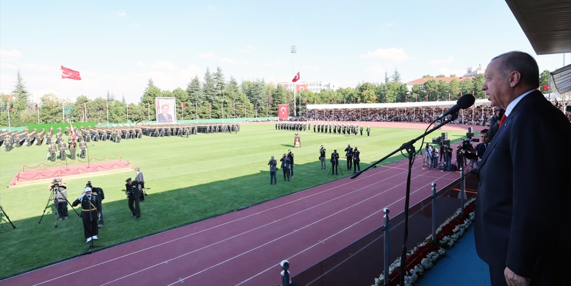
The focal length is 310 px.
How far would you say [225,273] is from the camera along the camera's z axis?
713 cm

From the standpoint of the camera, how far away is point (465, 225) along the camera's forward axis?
24.7 ft

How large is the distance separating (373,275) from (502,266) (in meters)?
3.06

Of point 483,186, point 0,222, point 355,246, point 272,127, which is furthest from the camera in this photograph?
point 272,127

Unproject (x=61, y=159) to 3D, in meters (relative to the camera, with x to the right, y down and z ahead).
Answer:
(-17.18, 1.28, 23.81)

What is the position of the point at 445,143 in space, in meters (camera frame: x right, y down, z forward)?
(9.69, 0.04, 18.78)

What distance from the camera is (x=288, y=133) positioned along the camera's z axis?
45.1 m

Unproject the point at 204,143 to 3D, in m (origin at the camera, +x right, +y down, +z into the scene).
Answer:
(-8.99, 0.07, 34.50)

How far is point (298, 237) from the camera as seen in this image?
903 cm

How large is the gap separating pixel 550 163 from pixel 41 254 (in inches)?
433

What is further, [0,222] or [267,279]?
[0,222]

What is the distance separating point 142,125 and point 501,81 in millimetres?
54088

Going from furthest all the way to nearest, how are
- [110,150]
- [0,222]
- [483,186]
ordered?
[110,150]
[0,222]
[483,186]

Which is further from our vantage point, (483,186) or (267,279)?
(267,279)

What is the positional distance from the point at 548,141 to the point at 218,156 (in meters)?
24.2

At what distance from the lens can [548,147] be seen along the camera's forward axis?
1.82 meters

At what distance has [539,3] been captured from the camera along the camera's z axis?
6.56 m

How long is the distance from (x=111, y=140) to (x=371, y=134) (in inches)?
1334

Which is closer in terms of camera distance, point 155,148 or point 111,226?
point 111,226

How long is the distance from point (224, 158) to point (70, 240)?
14.9 meters

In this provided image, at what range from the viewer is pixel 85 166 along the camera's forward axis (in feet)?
68.8

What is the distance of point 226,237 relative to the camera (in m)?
9.18

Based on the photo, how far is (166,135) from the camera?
4569cm
